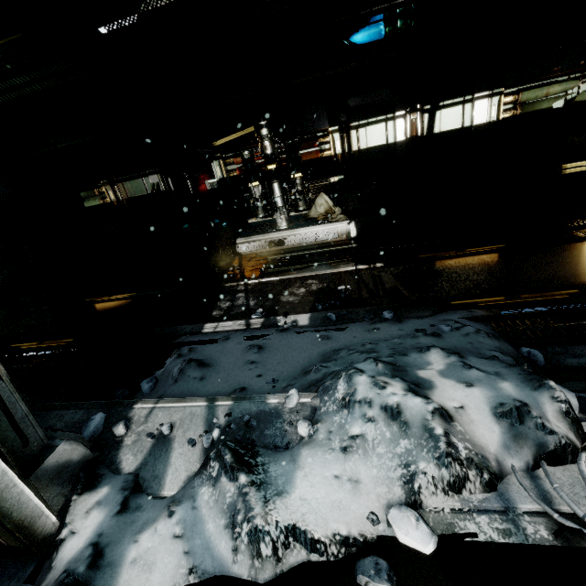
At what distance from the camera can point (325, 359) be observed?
298cm

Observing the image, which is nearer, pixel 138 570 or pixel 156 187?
pixel 138 570

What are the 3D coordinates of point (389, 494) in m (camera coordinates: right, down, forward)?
(0.48, 1.01, 1.47)

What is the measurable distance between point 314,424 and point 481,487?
93 centimetres

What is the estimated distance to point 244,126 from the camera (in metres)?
7.34

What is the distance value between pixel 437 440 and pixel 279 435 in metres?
0.96

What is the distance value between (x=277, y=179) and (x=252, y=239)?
1575 millimetres

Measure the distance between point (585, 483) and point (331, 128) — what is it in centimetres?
818

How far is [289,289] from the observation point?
16.8ft

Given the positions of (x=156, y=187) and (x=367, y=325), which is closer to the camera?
(x=367, y=325)

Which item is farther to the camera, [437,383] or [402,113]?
[402,113]

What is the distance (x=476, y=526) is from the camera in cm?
132

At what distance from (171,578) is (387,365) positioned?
5.47 ft

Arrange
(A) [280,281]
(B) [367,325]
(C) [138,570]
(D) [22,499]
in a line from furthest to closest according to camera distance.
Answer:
1. (A) [280,281]
2. (B) [367,325]
3. (D) [22,499]
4. (C) [138,570]

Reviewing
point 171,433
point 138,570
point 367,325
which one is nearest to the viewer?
point 138,570

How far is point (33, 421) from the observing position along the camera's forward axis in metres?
1.69

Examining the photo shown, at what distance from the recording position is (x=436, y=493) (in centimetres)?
143

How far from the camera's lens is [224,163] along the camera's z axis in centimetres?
854

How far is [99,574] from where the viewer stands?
133cm

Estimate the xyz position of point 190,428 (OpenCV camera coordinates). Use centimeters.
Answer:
(-75, 99, 215)

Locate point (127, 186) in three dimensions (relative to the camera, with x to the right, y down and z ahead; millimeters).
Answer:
(-5178, -3342, 9180)

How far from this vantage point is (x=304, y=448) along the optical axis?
179 cm

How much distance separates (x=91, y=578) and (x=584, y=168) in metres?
9.61
